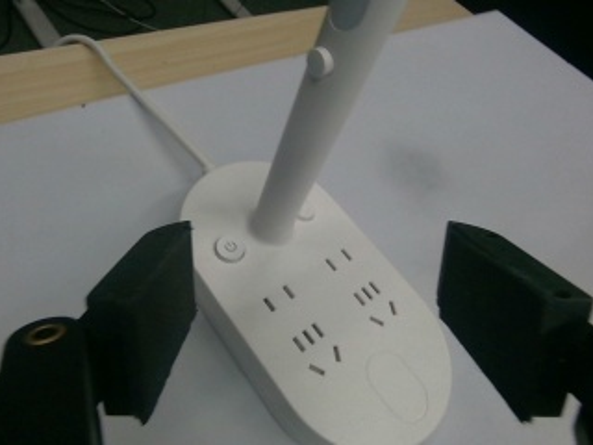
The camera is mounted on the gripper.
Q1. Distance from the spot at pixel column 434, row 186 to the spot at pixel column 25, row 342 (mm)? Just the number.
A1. 318

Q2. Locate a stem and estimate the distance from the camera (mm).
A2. column 315, row 119, 152mm

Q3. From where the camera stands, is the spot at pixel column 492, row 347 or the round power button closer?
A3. spot at pixel column 492, row 347

